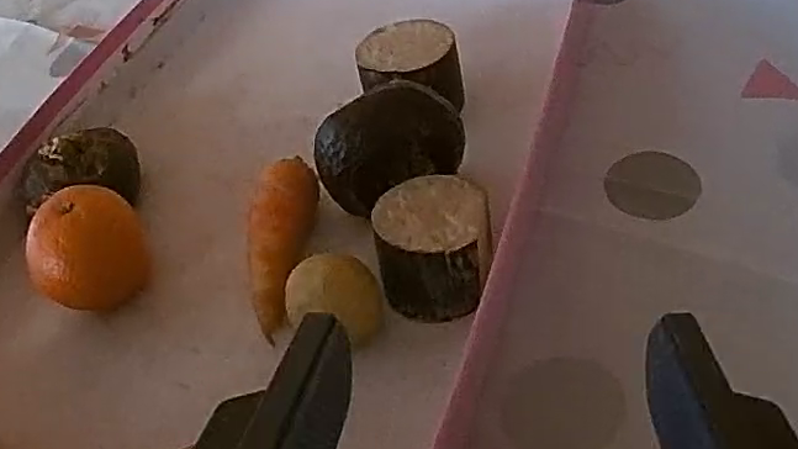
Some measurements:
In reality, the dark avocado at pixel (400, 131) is 0.028 meters wide.
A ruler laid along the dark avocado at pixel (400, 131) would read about 0.045 meters.
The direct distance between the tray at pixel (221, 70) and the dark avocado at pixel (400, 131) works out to 0.127 meters.
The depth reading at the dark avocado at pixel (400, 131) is 0.215 meters.
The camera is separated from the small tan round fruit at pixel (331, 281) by 0.187 meters.
